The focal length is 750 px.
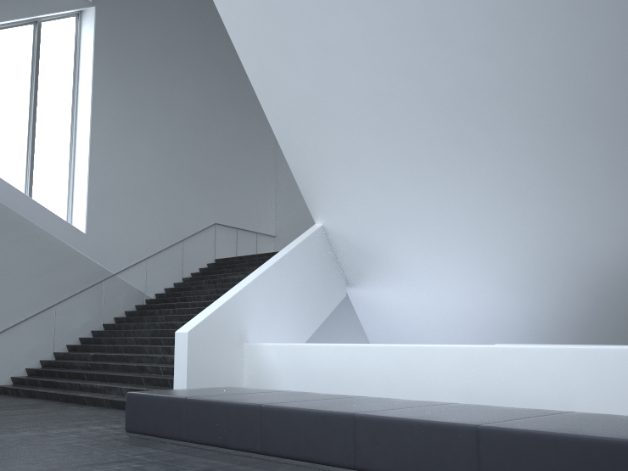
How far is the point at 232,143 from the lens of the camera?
2415 cm

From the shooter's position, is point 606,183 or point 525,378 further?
point 606,183

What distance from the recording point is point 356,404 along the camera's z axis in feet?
22.5

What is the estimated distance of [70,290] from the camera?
58.9ft

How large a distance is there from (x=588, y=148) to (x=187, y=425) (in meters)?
6.42

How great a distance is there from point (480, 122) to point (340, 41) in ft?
8.29

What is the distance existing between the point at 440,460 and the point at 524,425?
64cm

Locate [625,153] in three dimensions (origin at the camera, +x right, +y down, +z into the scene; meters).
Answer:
(4.07, -1.08, 9.80)

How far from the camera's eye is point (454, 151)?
1199 centimetres

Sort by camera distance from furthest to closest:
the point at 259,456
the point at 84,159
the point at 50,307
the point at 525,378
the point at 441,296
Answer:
the point at 84,159
the point at 50,307
the point at 441,296
the point at 525,378
the point at 259,456

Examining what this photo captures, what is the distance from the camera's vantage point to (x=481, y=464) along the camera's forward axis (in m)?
5.12

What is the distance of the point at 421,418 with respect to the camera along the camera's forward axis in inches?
221

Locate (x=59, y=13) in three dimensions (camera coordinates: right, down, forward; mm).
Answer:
(-6224, -5444, 18502)

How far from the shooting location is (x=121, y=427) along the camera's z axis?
9.91m

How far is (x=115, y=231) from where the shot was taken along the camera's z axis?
19.4 metres

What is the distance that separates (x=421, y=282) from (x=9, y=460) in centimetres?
1027

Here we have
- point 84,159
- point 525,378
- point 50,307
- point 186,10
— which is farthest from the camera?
point 186,10

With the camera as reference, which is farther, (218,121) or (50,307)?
(218,121)

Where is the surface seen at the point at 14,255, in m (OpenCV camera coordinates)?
(-6.61, 0.45, 16.64)

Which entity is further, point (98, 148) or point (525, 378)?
point (98, 148)

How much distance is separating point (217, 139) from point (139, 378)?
1154 centimetres

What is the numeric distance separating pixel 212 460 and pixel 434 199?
741 cm

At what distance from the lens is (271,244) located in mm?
25722
